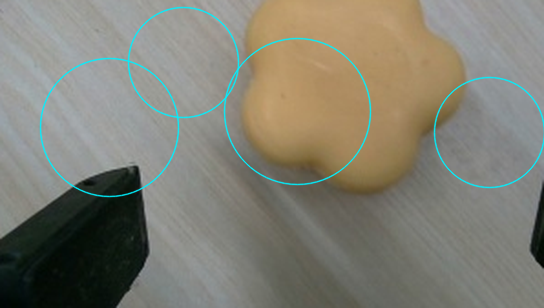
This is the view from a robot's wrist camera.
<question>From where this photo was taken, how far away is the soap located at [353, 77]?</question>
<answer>approx. 4.2 inches</answer>
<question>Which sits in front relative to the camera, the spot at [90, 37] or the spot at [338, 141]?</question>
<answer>the spot at [338, 141]</answer>
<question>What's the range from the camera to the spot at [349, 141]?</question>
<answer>approx. 4.2 inches</answer>
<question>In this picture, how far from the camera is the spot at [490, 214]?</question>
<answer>approx. 5.3 inches</answer>
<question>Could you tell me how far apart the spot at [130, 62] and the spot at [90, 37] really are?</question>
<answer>approx. 0.7 inches</answer>
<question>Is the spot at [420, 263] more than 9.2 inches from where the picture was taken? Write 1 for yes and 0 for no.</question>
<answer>0</answer>
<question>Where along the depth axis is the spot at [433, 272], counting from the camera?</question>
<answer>approx. 5.3 inches</answer>
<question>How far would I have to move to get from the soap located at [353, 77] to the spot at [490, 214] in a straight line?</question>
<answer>approx. 3.0 inches</answer>
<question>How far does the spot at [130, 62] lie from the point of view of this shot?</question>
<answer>approx. 5.7 inches</answer>
